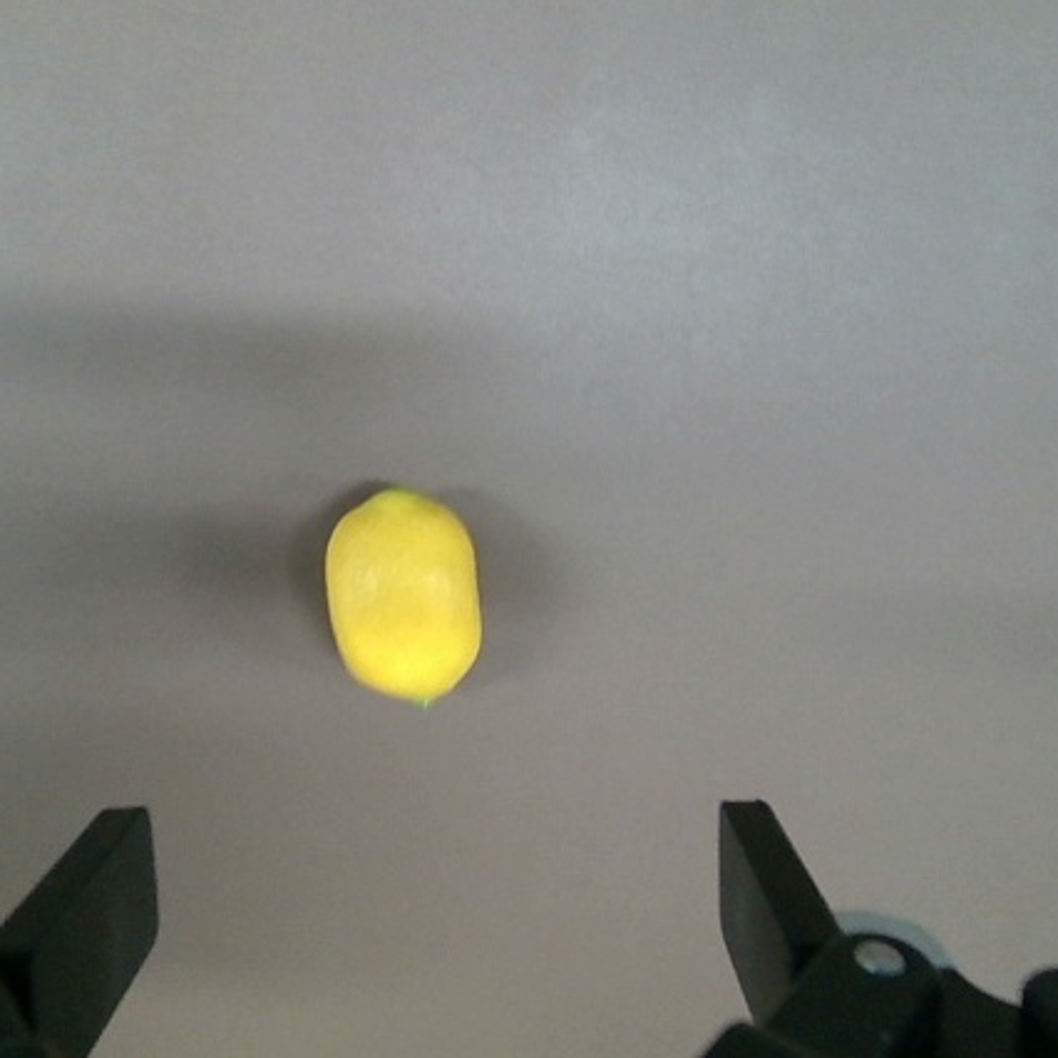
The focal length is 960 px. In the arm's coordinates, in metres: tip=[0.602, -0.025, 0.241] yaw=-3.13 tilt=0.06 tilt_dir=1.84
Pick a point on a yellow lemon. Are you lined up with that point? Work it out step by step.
Yellow lemon: at (401, 555)
Going straight down, the gripper lands at: (460, 530)
Offset right in the image ≈ -0.021 m
Offset up in the image ≈ -0.005 m
Image right, in the arm's axes = (cos(yaw), sin(yaw)) = (cos(-3.13), sin(-3.13)) = (-1.000, -0.012)
Image up, in the arm's axes = (-sin(yaw), cos(yaw)) = (0.012, -1.000)
Move = offset right × image right + offset up × image up = -0.021 × (-1.000, -0.012) + (-0.005) × (0.012, -1.000) = (0.021, 0.005) m
Goal = tip + move = (0.602, -0.025) + (0.021, 0.005) = (0.623, -0.020) m
Distance to move = √(0.021² + 0.005²) = 0.022 m
Lined up (within 0.02 m)? 0.022 ≥ 0.02, so no
